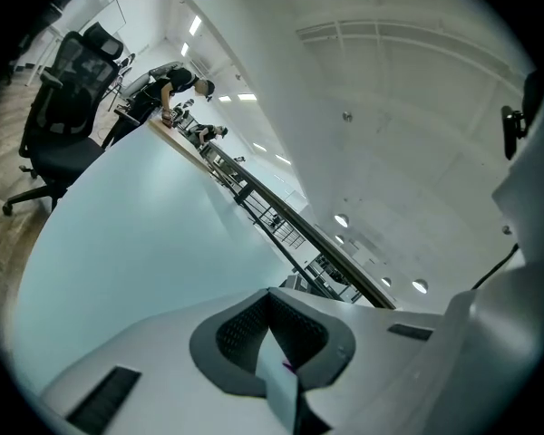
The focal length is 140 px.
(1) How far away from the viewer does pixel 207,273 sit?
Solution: The camera is 24 centimetres from pixel 207,273.
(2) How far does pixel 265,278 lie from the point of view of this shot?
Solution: Pixel 265,278 sits about 42 centimetres away.
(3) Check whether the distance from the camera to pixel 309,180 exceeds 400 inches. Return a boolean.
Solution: False
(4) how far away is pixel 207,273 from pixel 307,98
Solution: ~333 centimetres
